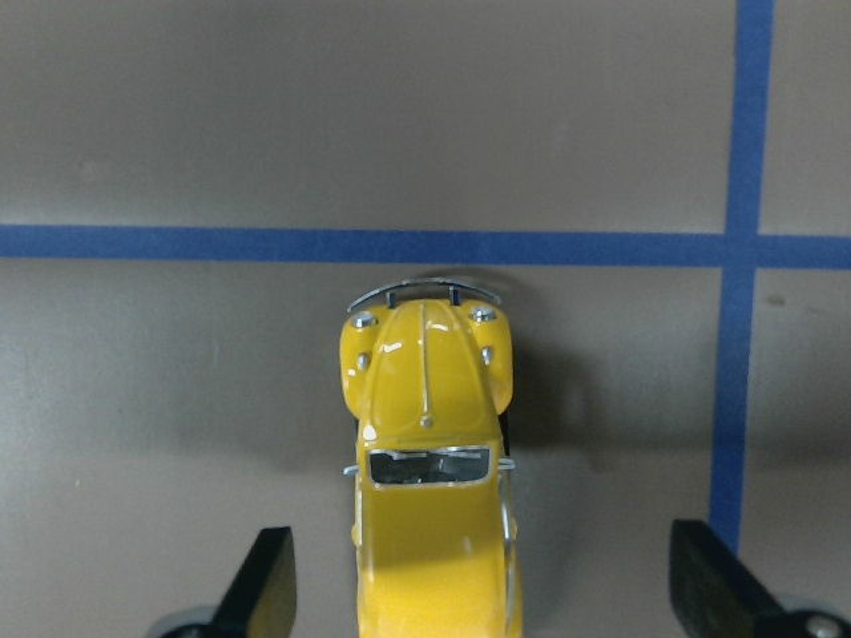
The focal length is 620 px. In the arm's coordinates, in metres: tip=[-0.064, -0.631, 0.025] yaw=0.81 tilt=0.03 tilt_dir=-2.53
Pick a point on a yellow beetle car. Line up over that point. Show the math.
Yellow beetle car: at (434, 492)
Spot straight below the gripper: (476, 541)
Gap right in the image ≈ -0.011 m
Gap up in the image ≈ 0.014 m
Image right, in the arm's axes = (cos(yaw), sin(yaw)) = (cos(0.81), sin(0.81)) = (0.689, 0.724)
Image up, in the arm's axes = (-sin(yaw), cos(yaw)) = (-0.724, 0.689)
Move = gap right · image right + gap up · image up = -0.011 · (0.689, 0.724) + 0.014 · (-0.724, 0.689) = (-0.018, 0.002) m
Target = tip + move = (-0.064, -0.631) + (-0.018, 0.002) = (-0.082, -0.629) m
Length of the move = √((-0.018)² + 0.002²) = 0.018 m
Lined up before the move (within 0.02 m)? 0.018 < 0.02, so yes
